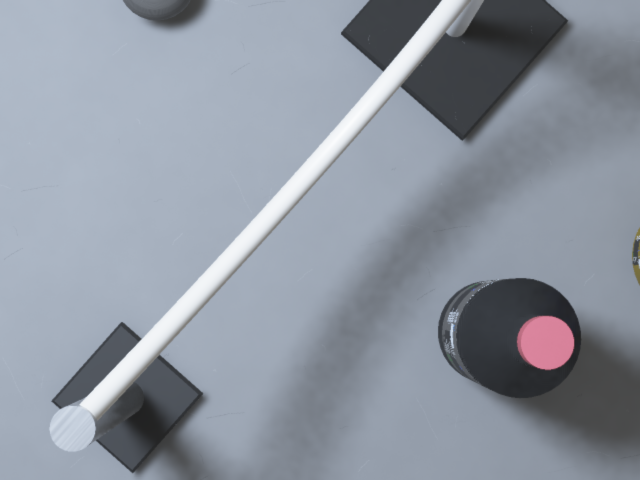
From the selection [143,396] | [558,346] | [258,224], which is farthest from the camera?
[143,396]

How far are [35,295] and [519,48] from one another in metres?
0.401

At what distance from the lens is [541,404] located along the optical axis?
125.8 centimetres

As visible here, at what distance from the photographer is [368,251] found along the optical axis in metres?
1.261

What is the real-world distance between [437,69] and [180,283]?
0.810 ft

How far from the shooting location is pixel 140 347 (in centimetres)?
99.3

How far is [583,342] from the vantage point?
126.0cm

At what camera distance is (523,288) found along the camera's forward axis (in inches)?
41.70

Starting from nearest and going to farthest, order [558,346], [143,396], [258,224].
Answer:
[558,346] → [258,224] → [143,396]

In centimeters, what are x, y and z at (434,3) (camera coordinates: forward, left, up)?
(125.2, -8.4, 17.4)

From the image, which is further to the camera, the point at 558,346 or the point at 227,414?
the point at 227,414

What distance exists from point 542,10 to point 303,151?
8.05 inches

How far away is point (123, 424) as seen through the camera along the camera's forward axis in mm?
1240

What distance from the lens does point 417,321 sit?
4.132 ft

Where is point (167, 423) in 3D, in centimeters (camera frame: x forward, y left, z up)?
(124.0, 11.1, -13.4)

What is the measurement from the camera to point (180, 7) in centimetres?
123.0

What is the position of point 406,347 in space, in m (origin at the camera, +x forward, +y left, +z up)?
(1.259, -0.064, -0.080)

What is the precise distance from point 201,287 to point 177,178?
25.3cm

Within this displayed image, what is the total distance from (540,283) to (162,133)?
33.6 centimetres

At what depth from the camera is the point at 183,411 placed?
1.240 metres

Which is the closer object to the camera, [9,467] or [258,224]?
[258,224]

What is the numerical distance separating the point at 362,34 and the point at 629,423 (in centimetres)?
34.9
